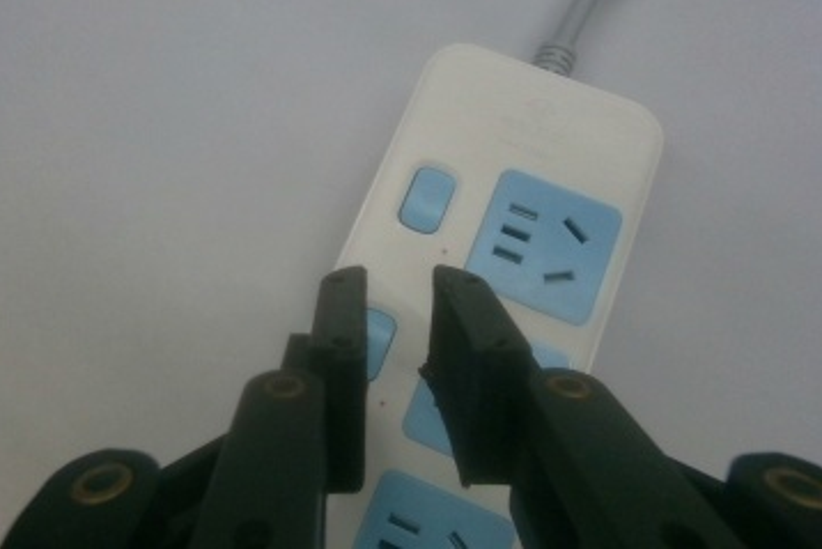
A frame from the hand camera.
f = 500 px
Not the pixel distance, the real one: how far is the small blue switch seen at (432, 187) from the power strip seen at (506, 198)? [meters] Digits only. 0.020
Longest visible extent of the small blue switch seen at (432, 187)? [meters] Digits only. 0.018
Determine the physical width of the small blue switch seen at (432, 187). [meters] Digits only. 0.011
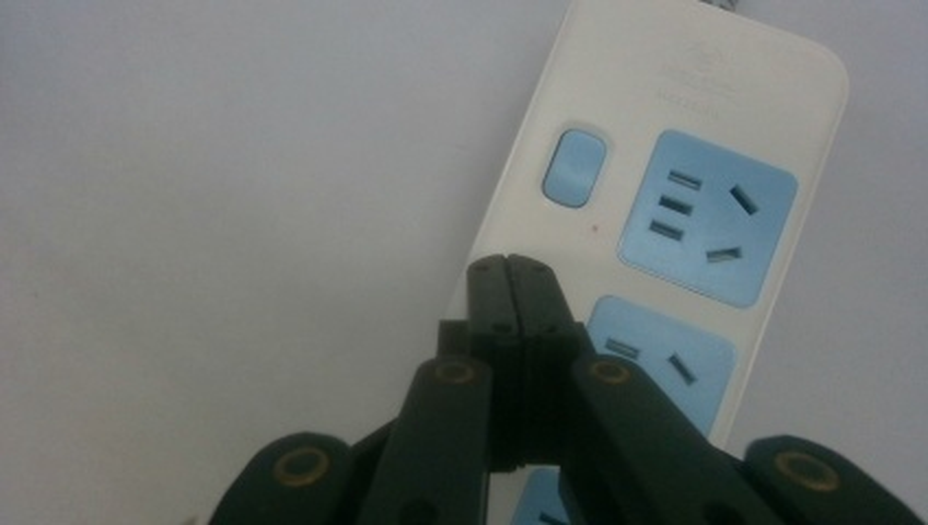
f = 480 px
Not the pixel distance, the real one: how far is the small blue switch seen at (572, 176) from the power strip seen at (655, 191)? [meters] Digits only. 0.020
